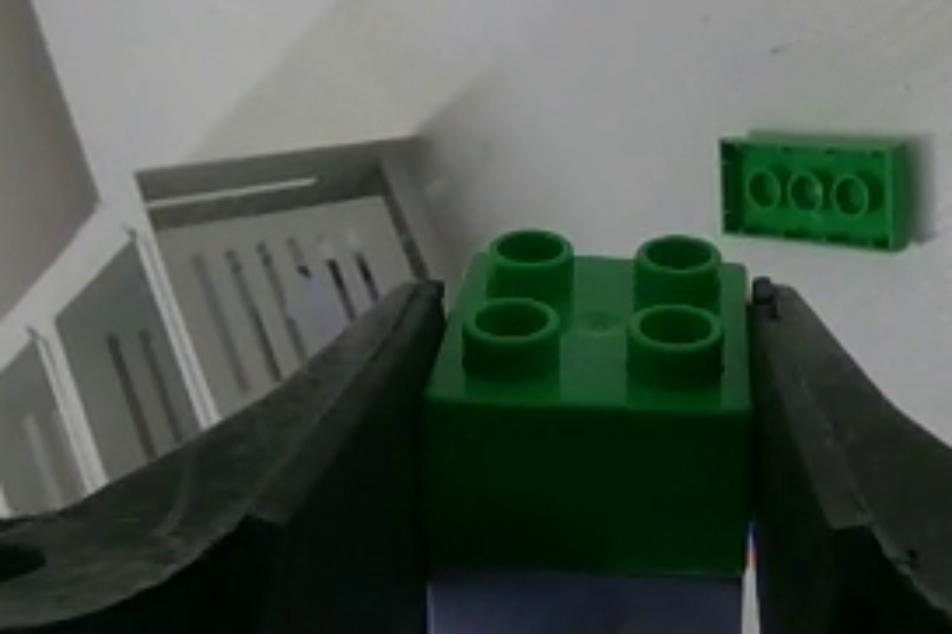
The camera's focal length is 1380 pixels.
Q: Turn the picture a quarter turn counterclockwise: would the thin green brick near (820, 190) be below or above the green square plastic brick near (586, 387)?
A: above
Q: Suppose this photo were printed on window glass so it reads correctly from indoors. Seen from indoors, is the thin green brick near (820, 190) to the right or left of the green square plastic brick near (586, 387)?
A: right
